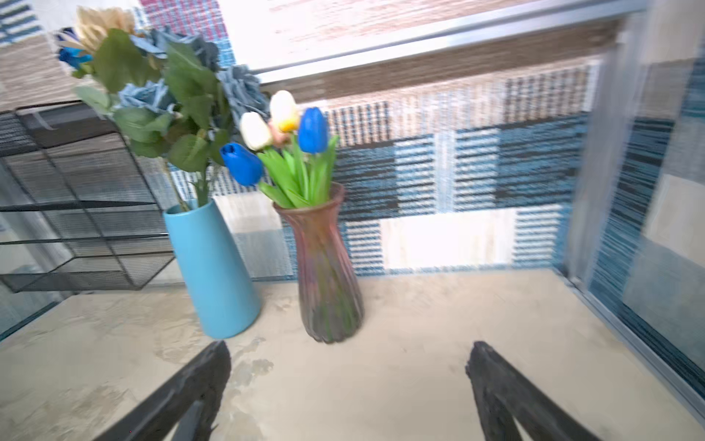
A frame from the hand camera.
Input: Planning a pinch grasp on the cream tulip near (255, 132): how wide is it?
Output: 3 centimeters
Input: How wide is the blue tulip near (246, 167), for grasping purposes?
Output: 3 centimeters
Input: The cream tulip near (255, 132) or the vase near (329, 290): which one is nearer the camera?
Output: the cream tulip
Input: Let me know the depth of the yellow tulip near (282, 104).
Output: 29 centimeters
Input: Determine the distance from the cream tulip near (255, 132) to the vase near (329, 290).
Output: 22 centimeters
